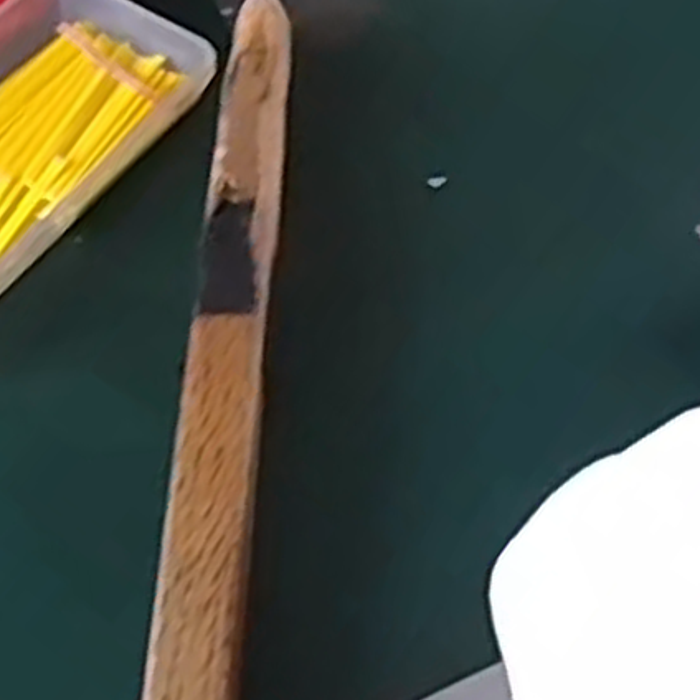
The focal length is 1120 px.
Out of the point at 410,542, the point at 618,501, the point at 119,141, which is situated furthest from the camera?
the point at 119,141

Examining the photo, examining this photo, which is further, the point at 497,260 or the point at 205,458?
the point at 497,260

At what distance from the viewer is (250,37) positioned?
14.32 inches

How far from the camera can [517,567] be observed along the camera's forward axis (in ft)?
0.604

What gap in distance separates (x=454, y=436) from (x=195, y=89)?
0.144m

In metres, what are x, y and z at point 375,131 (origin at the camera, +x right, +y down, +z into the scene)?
(0.008, -0.074, 0.378)

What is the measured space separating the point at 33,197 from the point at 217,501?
0.424 ft

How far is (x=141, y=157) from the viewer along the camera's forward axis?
357mm

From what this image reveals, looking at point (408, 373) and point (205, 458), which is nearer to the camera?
point (205, 458)

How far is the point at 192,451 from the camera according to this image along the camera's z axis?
28.8 cm

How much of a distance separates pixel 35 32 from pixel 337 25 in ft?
0.357

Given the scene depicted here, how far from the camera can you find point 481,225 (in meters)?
0.364

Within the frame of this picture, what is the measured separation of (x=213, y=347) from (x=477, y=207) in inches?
4.39

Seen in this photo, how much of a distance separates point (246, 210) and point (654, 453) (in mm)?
168

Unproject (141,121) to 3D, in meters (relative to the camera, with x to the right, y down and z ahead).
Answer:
(-0.069, -0.075, 0.360)

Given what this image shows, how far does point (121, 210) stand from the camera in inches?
13.87

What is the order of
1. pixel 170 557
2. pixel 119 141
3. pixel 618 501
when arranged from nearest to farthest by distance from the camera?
1. pixel 618 501
2. pixel 170 557
3. pixel 119 141

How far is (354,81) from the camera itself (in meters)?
0.388

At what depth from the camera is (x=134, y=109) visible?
1.195 feet

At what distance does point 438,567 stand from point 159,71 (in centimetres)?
19.2

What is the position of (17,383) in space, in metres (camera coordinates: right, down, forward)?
(-0.099, 0.010, 0.325)

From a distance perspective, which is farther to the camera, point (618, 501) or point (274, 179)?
point (274, 179)

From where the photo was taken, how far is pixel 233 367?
0.300 meters
